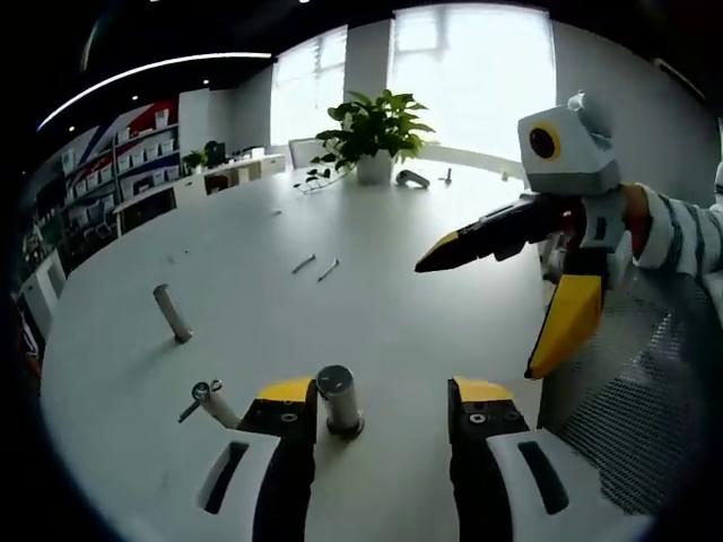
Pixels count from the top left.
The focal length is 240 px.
Estimate depth: the spot at (223, 298). Answer in a sentence.
By my estimate, the spot at (223, 298) is 25.6 cm from the camera.
Please tell me the depth of the spot at (395, 216) as seen from the camera. Answer in a sentence.
By my estimate, the spot at (395, 216) is 51.7 cm from the camera.
Guess how far the spot at (321, 375) is from the lens. Answer in a sentence.
The spot at (321, 375) sits 11.5 cm from the camera.
Distance of the spot at (297, 225) from the lens? Answer in a sentence.
The range from the camera to the spot at (297, 225) is 45.8 cm.
between the spot at (197, 230) and the spot at (347, 282) which is further from camera
Answer in a sentence.
When the spot at (197, 230) and the spot at (347, 282) are compared by camera distance, the farther is the spot at (197, 230).
What's the distance from my viewpoint to the spot at (228, 274)? Answer in a sentence.
From the lens, the spot at (228, 274) is about 30.2 cm away.
Tell me how far it is between the spot at (223, 298) and the spot at (347, 282). Answer in a sentence.
The spot at (347, 282) lies at a distance from the spot at (223, 298) of about 16.5 cm.
